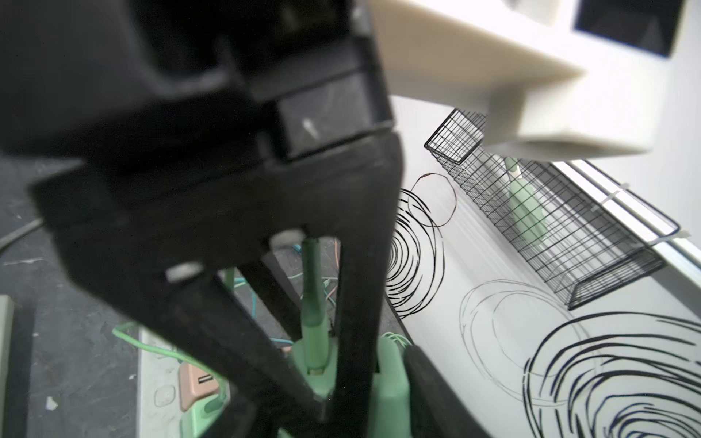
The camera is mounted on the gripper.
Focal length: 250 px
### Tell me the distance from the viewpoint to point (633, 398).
Around 350 millimetres.

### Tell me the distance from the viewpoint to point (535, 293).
Around 434 millimetres.

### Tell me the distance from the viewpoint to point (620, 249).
Around 349 millimetres.

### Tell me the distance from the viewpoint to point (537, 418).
Around 419 millimetres.

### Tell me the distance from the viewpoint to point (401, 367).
Around 78 millimetres.

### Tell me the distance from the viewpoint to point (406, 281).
Around 606 millimetres.

